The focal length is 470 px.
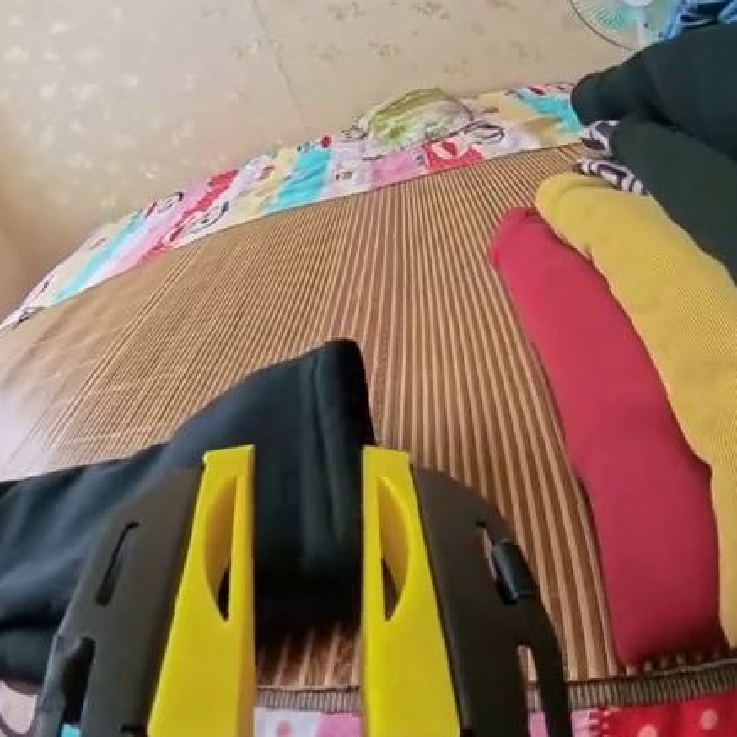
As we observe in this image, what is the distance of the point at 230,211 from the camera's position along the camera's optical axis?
3.510ft

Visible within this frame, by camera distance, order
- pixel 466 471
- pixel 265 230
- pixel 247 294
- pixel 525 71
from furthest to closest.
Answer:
pixel 525 71, pixel 265 230, pixel 247 294, pixel 466 471

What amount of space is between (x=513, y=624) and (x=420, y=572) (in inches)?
0.75

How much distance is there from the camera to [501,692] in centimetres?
5.9

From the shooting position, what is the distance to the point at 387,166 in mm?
1027

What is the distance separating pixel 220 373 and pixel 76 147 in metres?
1.639

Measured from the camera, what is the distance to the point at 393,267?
1.824 ft

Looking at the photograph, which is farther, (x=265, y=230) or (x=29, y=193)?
(x=29, y=193)

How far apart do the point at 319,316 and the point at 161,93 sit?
143.2 centimetres

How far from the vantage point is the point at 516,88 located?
137.5cm

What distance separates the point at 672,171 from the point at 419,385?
0.220 metres

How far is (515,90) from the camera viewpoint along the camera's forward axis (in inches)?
53.61

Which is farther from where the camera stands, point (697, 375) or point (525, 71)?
point (525, 71)

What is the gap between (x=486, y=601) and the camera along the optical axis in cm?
7.5

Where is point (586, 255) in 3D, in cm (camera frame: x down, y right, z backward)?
(-7.3, 13.5, -28.2)

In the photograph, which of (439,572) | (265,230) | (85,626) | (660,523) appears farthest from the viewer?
(265,230)

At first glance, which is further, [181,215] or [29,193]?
[29,193]

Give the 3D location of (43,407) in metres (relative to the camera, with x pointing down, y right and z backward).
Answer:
(0.036, -0.437, -0.543)

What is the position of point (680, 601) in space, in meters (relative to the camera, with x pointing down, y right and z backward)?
(0.075, 0.116, -0.138)

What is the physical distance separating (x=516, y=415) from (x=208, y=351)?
1.136 feet

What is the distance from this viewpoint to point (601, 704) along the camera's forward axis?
0.145m

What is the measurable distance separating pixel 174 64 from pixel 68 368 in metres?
1.286

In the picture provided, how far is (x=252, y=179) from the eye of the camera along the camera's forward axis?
4.298ft
